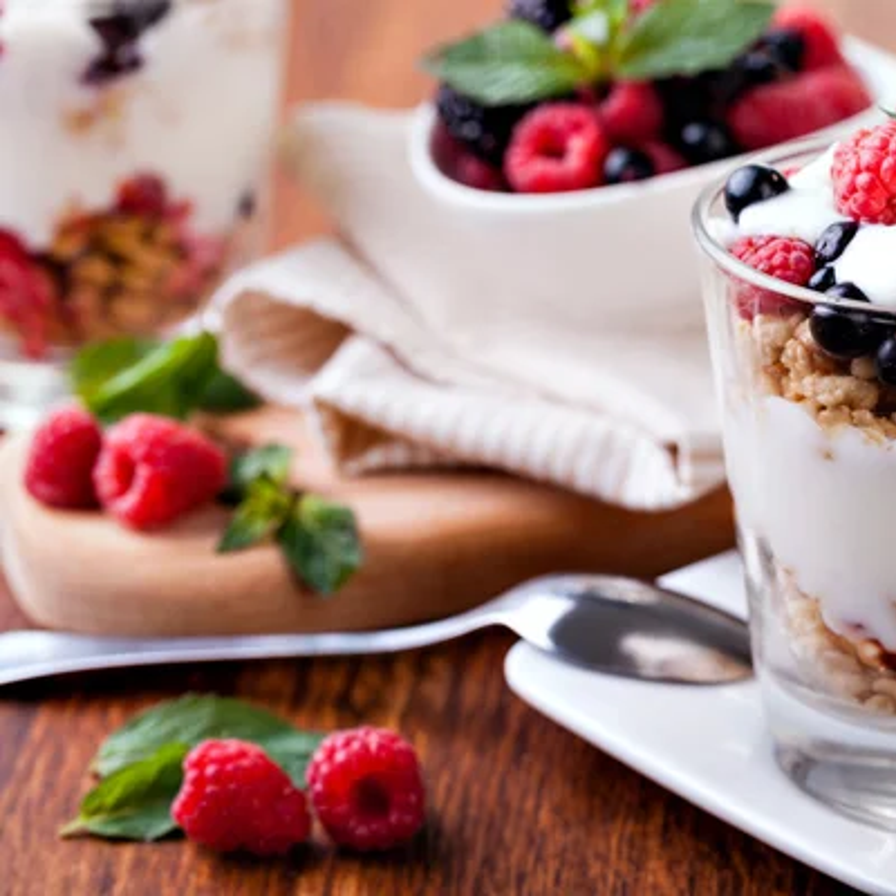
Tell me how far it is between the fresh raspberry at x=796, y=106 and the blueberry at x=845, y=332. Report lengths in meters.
0.204
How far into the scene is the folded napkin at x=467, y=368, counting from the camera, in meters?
0.635
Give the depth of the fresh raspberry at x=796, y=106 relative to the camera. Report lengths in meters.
0.643
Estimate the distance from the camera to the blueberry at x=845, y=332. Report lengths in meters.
0.447
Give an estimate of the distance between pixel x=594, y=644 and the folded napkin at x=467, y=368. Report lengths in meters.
0.116
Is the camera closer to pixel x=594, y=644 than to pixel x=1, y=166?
yes
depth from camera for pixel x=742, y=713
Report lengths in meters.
0.522
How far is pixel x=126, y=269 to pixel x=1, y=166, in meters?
0.036
